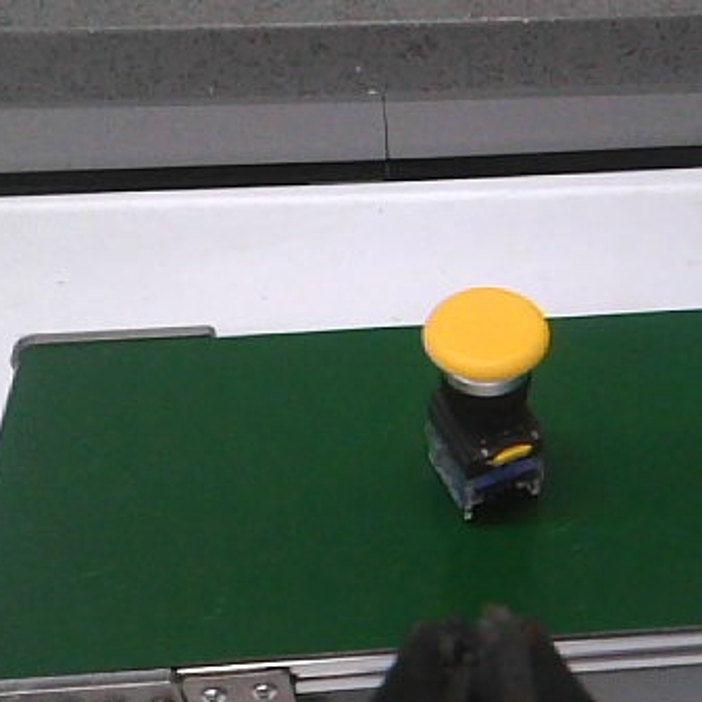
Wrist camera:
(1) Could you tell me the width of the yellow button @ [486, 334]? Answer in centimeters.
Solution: 3.9 centimeters
